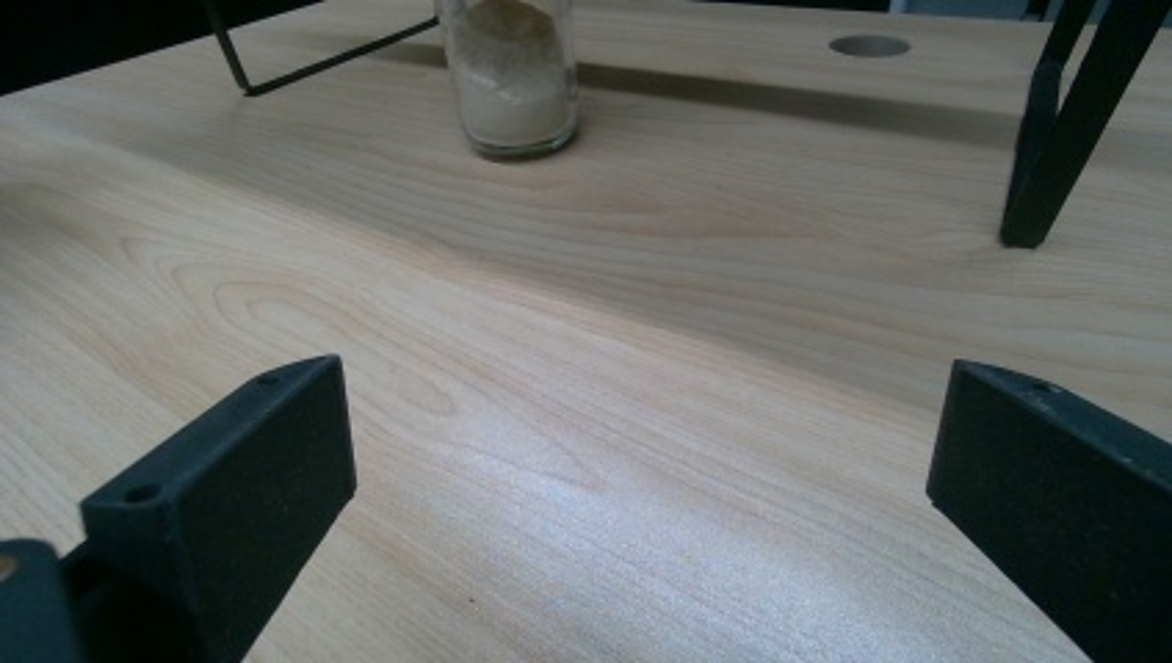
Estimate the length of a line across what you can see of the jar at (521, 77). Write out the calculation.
Physical span: about 7.0 cm
Edges: (453, 81), (575, 74)
Apparent span = sqrt((575 - 453)^2 + (81 - 74)^2) = 122 px
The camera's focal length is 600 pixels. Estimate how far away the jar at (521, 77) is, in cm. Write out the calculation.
Distance from the camera = focal length * physical span / apparent span = 600 * 7.0 / 122 = 34.4 cm
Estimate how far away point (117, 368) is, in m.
0.24
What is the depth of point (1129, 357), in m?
0.21
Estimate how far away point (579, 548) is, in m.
0.17
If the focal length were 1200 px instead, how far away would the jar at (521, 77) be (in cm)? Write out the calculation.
Distance from the camera = focal length * physical span / apparent span = 1200 * 7.0 / 122 = 68.9 cm
